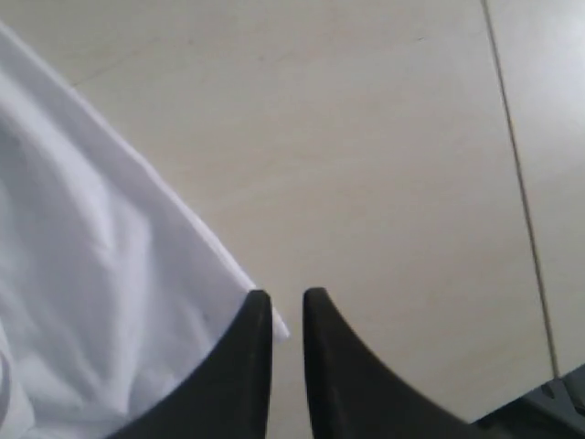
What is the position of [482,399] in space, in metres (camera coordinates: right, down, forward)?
(0.152, 0.158, 0.363)

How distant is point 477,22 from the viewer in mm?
350

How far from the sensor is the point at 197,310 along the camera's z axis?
27.7 centimetres

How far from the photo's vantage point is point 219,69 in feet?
0.926

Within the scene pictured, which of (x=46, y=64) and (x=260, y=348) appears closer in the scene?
(x=260, y=348)

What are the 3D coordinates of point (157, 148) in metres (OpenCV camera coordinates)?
(-0.080, -0.031, 0.270)

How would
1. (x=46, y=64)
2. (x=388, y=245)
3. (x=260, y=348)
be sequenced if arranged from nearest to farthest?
(x=260, y=348) < (x=46, y=64) < (x=388, y=245)

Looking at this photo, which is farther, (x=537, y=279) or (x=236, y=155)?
(x=537, y=279)

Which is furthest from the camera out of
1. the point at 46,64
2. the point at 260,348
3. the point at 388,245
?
the point at 388,245

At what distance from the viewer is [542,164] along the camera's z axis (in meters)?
0.378

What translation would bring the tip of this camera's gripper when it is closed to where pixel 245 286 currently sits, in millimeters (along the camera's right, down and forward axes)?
(-30, 19, 158)

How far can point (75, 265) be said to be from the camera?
25.2 cm

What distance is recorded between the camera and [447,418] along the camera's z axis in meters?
0.064

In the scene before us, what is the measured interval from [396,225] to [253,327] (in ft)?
0.825

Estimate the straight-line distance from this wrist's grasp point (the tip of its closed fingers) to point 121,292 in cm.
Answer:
17.3

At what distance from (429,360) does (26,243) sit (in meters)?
0.284

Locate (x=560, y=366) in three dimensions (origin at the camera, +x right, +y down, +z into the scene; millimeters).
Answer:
(233, 143, 393)

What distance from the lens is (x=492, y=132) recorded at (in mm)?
359

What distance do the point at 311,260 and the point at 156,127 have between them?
0.132 m

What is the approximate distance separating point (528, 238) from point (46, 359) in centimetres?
35.9

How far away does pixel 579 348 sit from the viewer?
0.400 metres

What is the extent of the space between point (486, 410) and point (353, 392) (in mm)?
356

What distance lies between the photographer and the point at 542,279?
382 millimetres

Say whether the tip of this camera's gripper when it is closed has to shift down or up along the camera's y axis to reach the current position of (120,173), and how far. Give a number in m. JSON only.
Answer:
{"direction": "up", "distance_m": 0.050}

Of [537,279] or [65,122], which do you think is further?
[537,279]

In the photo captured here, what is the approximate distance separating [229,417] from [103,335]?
0.227 m

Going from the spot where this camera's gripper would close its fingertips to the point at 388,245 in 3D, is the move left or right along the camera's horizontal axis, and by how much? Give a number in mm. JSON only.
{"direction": "right", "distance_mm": 69}
